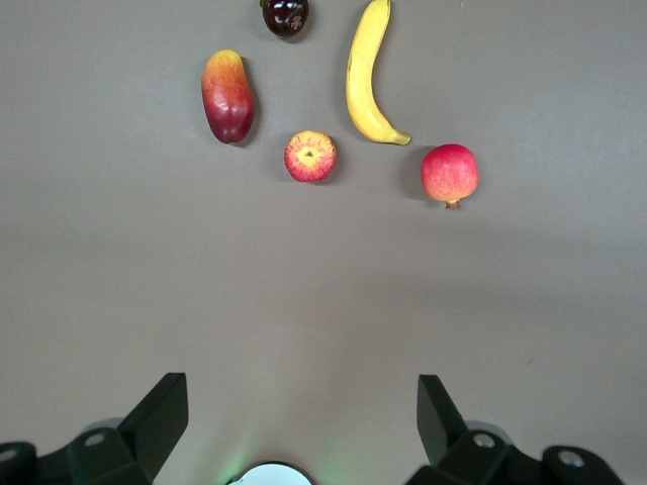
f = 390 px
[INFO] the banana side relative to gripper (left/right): Right
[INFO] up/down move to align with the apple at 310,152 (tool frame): 0.155 metres up
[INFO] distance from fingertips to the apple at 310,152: 0.397 metres
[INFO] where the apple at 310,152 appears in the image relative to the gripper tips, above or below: Above
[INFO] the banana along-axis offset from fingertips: 0.382 metres
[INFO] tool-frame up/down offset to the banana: 0.205 metres up
